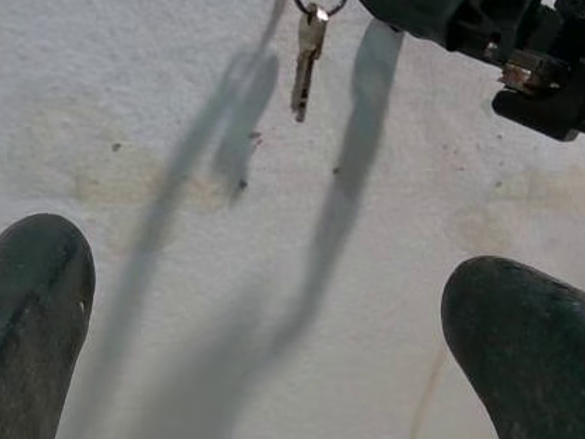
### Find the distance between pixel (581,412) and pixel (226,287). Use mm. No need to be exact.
250 millimeters

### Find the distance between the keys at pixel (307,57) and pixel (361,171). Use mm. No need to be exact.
74 millimeters

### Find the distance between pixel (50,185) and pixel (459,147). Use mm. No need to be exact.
219 millimeters

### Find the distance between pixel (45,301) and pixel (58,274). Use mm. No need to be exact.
7 millimeters

